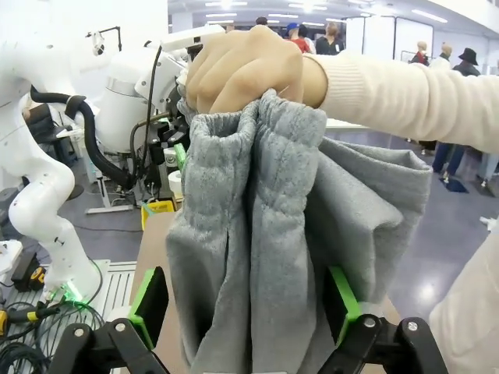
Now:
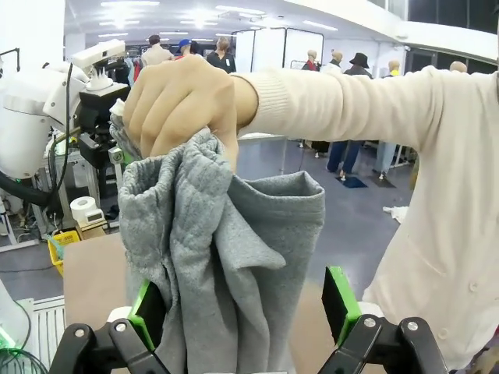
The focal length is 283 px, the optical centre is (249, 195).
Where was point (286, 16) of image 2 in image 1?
[395, 4]
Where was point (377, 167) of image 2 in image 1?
[481, 172]
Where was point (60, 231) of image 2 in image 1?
[156, 199]
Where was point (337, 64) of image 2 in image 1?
[447, 58]
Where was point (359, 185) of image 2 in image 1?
[460, 190]
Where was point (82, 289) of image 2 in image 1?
[155, 258]
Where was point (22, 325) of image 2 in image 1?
[93, 282]
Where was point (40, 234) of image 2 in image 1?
[135, 201]
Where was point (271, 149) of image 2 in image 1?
[378, 140]
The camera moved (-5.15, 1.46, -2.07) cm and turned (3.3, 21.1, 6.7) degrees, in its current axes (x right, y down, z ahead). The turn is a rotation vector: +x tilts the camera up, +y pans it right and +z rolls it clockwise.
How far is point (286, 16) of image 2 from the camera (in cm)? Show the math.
In image 1: (395, 4)
Lens distortion: too large to triangulate
Depth: about 515.6 cm
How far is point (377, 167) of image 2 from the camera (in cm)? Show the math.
In image 1: (481, 172)
Lens distortion: too large to triangulate
Depth: about 358.1 cm
